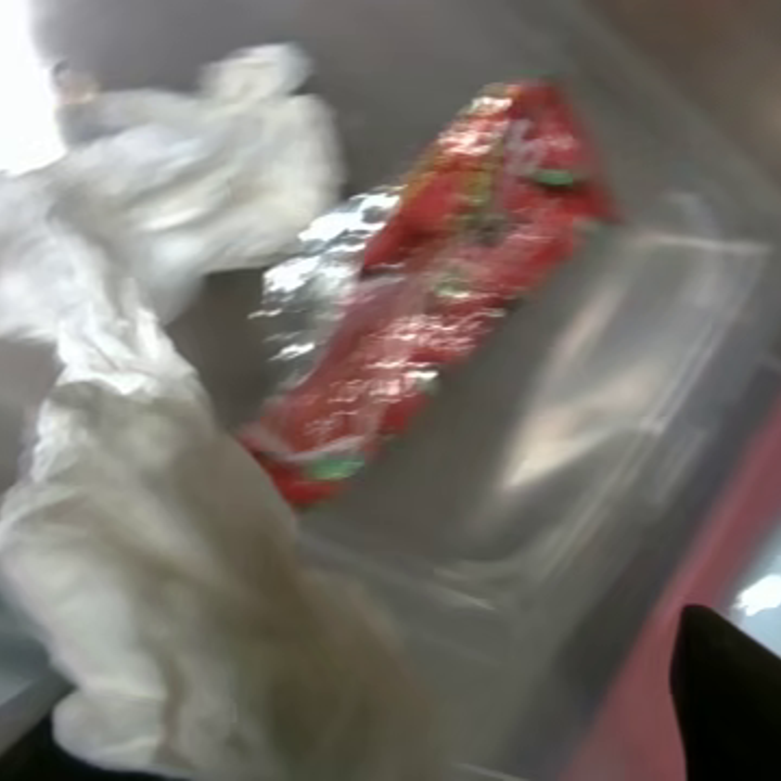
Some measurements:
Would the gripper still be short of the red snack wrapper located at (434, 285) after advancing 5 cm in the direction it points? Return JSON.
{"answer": true}
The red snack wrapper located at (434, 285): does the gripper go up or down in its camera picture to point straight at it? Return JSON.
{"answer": "up"}
